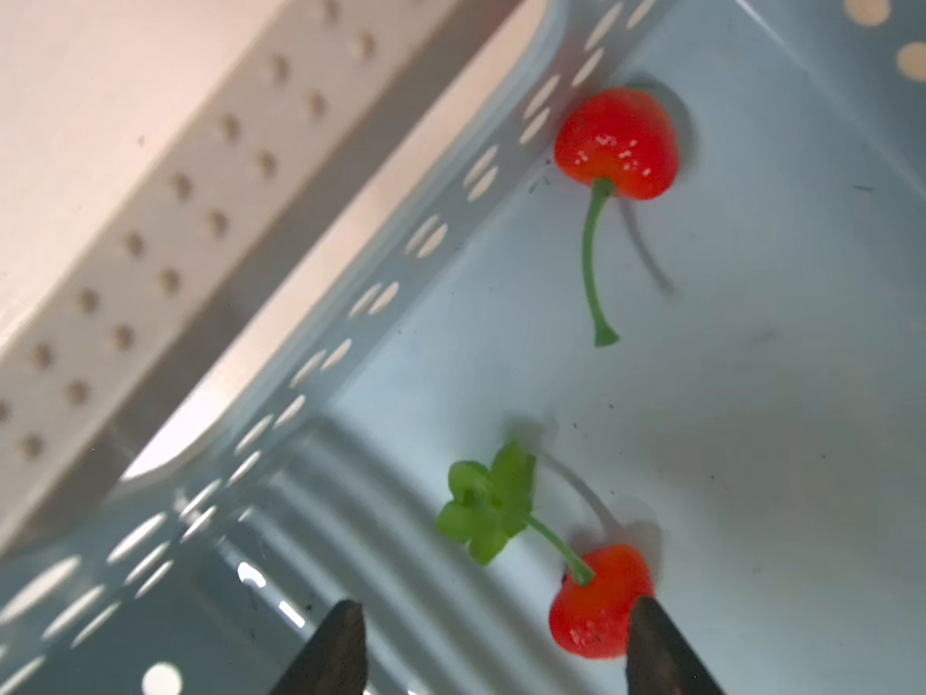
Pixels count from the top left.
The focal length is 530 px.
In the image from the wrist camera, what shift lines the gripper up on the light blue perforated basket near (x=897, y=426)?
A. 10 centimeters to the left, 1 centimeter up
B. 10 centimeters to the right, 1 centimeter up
B
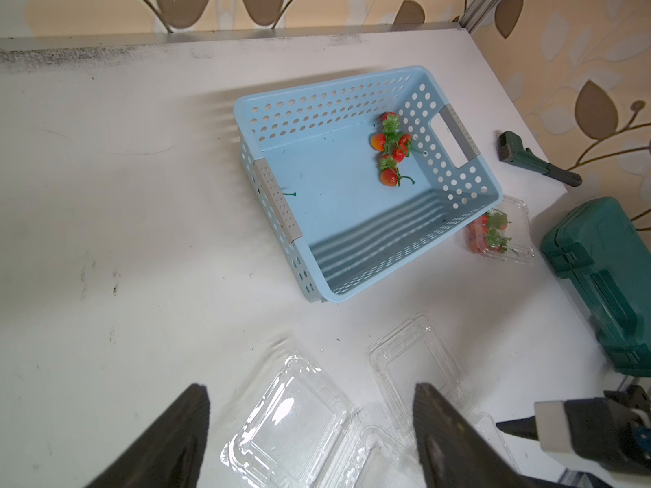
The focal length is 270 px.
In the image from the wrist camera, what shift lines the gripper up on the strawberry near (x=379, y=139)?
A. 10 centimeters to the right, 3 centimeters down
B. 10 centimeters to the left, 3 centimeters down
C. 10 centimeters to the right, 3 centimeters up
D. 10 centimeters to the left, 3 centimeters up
C
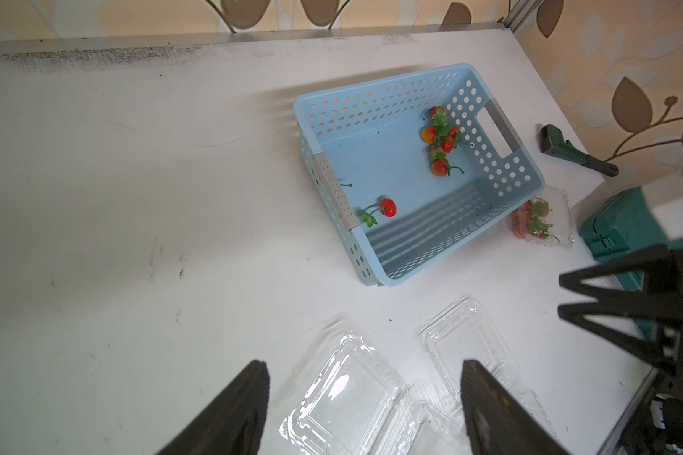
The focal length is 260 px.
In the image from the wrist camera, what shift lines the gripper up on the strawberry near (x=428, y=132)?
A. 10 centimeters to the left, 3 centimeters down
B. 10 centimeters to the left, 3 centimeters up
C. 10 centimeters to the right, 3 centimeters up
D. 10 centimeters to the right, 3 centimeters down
C
